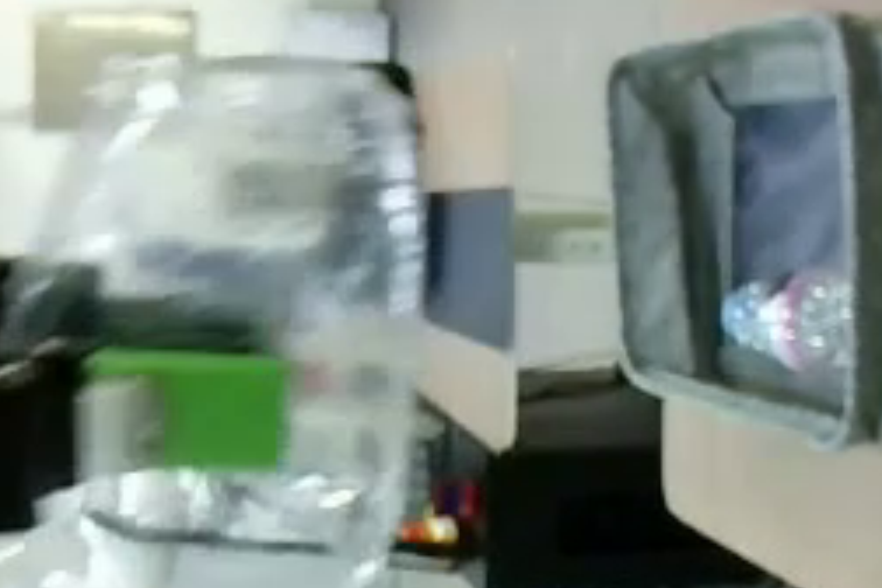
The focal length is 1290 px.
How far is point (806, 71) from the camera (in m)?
0.730
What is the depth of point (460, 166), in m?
2.016
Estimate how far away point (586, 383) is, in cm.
221.9
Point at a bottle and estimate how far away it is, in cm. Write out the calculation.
Pixel: (796, 320)
Edges: (787, 278), (787, 365)
Size in the image = 365 - 278 = 87 px
Physical size: about 4.8 cm
Depth = focal length * physical size / size in the image = 1290 * 4.8 / 87 = 71.2 cm
